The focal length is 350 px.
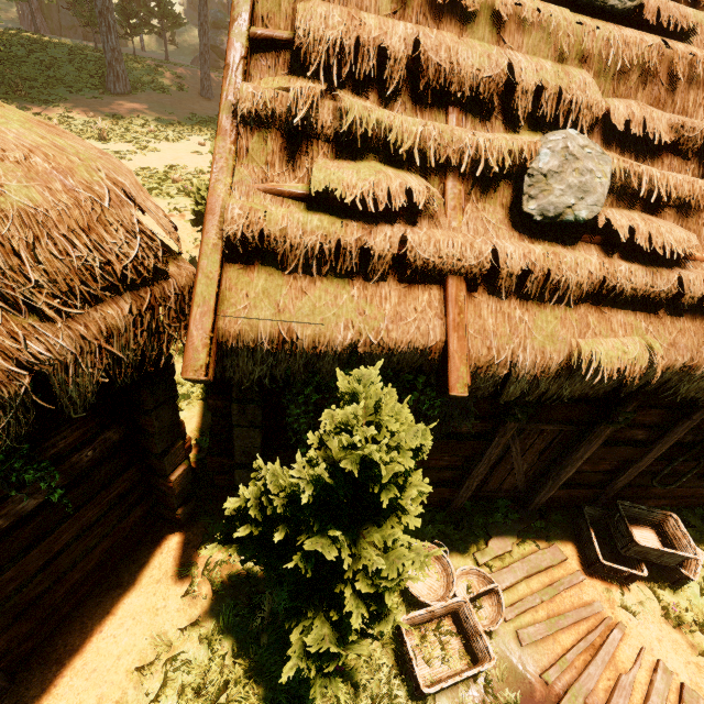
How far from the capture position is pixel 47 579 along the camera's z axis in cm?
344

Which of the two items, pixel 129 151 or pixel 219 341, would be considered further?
pixel 129 151

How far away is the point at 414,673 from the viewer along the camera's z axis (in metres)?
3.87

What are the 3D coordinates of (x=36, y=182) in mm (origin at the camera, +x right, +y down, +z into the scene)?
(-1693, -913, 1891)

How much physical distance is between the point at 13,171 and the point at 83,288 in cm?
64

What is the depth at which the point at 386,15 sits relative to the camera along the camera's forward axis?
10.9 ft

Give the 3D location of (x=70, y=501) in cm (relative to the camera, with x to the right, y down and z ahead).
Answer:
(-266, 141, 333)

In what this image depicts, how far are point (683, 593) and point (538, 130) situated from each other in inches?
269

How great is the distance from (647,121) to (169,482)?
6554 millimetres

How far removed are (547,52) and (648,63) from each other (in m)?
1.18

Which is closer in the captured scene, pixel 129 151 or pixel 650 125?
pixel 650 125

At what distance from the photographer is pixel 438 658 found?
164 inches

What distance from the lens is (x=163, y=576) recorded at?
14.2ft

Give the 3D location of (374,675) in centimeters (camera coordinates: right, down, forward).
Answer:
(25, 364, 395)

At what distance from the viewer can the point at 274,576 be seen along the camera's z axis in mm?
4508

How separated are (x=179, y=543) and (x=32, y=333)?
3.87m

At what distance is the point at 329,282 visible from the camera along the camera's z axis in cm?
301

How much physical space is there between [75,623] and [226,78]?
18.8ft

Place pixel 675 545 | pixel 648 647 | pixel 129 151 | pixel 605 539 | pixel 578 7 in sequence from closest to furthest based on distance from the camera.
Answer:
1. pixel 578 7
2. pixel 648 647
3. pixel 675 545
4. pixel 605 539
5. pixel 129 151

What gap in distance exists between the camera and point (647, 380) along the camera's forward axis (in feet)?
12.1

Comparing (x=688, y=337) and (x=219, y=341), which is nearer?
(x=219, y=341)

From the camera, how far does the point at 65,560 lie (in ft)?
11.7

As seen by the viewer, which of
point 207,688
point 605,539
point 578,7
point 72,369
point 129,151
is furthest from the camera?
point 129,151
